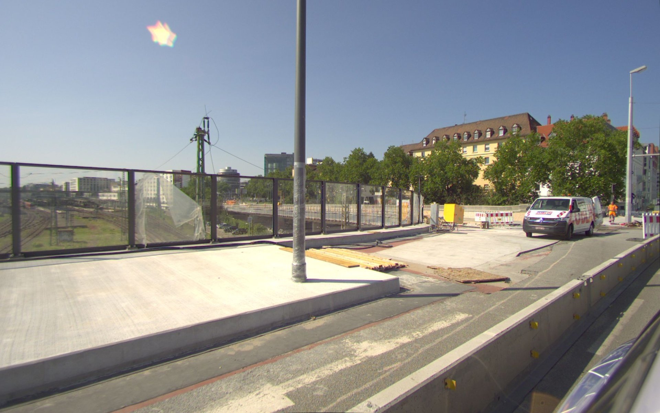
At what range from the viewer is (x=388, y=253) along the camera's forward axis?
9913 mm

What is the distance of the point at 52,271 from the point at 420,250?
906 cm

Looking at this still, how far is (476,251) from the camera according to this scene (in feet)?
35.6

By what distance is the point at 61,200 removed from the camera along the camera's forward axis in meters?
7.19

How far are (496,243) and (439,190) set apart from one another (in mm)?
69844

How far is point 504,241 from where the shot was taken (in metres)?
13.7

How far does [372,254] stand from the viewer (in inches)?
369

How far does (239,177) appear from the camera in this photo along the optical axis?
9865 millimetres

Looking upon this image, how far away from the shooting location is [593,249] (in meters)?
11.1

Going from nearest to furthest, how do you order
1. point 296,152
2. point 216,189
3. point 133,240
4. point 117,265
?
point 296,152
point 117,265
point 133,240
point 216,189

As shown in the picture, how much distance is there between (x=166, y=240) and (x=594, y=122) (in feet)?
225

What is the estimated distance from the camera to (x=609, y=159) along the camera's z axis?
52.6 metres

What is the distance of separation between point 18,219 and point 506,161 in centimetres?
7535

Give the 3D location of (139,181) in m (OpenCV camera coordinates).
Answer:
(-4.45, -0.47, 8.15)

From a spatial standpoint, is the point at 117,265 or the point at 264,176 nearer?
the point at 117,265

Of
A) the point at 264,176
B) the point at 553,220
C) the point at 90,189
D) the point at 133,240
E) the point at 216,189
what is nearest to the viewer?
the point at 90,189

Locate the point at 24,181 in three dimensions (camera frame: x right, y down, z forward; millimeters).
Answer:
(-6005, -410, 6817)

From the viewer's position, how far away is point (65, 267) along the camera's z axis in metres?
6.01

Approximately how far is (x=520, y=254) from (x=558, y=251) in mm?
1046

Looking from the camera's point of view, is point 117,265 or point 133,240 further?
point 133,240

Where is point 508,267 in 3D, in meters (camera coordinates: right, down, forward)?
(4.50, 1.53, 8.40)

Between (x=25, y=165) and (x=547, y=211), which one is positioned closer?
(x=25, y=165)

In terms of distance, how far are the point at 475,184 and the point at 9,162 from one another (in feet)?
253
